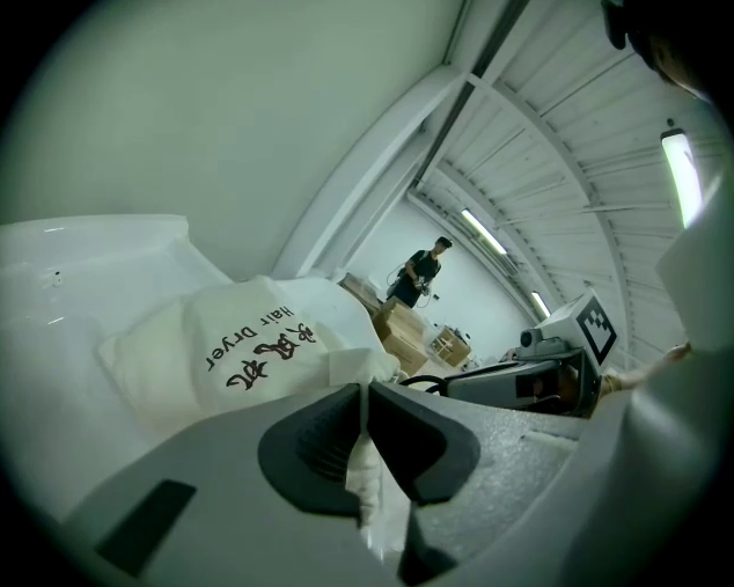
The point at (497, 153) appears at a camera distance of 1.5 m.
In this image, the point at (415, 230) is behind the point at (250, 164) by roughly 3.7 m.
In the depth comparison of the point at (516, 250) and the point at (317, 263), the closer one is the point at (317, 263).
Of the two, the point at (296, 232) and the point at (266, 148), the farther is the point at (296, 232).
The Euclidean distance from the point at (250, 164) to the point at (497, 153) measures 2.6 m.
